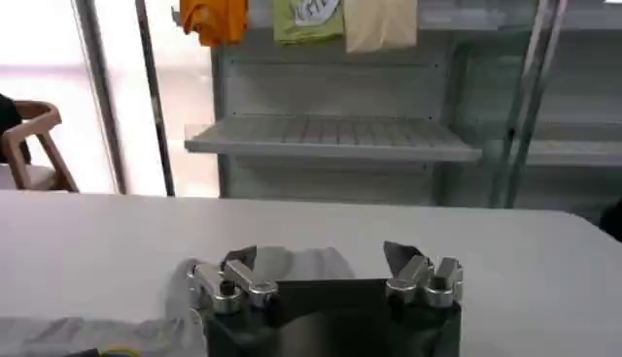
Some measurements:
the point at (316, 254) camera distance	34.9 centimeters
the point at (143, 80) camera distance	155.1 centimeters
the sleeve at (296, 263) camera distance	33.3 centimeters
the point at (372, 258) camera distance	34.4 centimeters
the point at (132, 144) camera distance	168.6 centimeters
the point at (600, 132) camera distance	116.5 centimeters
